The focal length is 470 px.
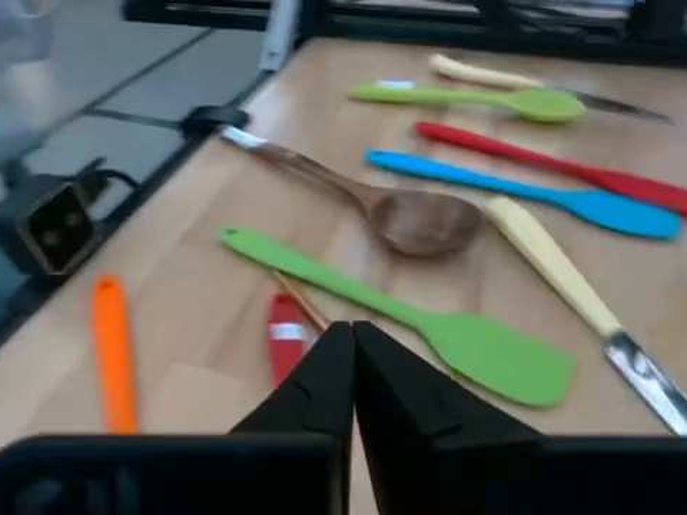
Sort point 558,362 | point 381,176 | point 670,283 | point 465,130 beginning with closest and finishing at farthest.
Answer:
point 558,362 → point 670,283 → point 381,176 → point 465,130

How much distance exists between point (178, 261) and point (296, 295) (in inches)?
3.20

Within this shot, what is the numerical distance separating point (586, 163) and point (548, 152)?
0.090ft

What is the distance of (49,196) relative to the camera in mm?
246

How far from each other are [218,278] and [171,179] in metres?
0.118

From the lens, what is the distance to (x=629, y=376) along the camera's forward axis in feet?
0.742

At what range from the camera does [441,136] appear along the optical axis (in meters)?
0.384

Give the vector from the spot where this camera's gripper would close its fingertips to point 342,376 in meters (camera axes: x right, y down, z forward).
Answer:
(-0.001, 0.000, -0.034)

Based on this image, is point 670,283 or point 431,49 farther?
point 431,49

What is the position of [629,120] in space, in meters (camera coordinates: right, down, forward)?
(0.239, -0.115, 0.411)

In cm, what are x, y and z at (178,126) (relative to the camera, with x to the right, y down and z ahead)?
(-15.0, -11.9, 40.9)

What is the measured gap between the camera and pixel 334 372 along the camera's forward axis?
0.077 meters

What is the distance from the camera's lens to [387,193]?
1.044 ft

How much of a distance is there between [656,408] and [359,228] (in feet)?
0.584

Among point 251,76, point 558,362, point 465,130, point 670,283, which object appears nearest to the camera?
point 558,362

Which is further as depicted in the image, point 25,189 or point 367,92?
point 367,92

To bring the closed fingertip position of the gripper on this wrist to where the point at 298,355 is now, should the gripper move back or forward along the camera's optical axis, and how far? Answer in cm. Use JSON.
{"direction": "forward", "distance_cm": 12.1}

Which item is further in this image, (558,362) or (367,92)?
(367,92)

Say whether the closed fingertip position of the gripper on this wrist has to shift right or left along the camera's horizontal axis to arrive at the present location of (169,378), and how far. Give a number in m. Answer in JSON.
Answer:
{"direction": "left", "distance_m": 0.087}

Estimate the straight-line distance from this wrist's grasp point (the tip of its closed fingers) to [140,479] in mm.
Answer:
77

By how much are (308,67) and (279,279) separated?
1.036 ft

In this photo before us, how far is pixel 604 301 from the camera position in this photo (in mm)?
264

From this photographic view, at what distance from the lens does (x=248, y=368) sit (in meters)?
0.227

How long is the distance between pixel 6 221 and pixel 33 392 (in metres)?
0.092

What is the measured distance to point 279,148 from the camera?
36.3cm

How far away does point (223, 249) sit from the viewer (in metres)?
0.289

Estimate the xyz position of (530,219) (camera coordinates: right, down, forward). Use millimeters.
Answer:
(113, -23, 293)
